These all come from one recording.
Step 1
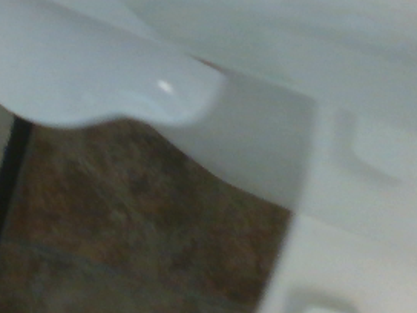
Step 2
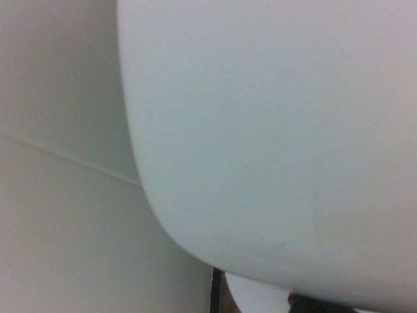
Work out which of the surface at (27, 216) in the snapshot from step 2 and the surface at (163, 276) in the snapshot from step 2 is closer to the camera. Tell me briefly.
Closer: the surface at (27, 216) in the snapshot from step 2
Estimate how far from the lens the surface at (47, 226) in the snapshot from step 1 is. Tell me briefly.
Roughly 0.801 metres.
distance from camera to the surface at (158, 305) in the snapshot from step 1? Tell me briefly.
It's 0.784 metres away.
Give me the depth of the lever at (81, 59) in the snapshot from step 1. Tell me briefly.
Maybe 0.229 metres.
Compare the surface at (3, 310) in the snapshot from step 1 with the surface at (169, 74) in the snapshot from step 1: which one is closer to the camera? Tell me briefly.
The surface at (169, 74) in the snapshot from step 1 is nearer the lens.
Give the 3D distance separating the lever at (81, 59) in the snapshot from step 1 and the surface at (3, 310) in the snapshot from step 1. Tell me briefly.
I'd say 0.598 metres.
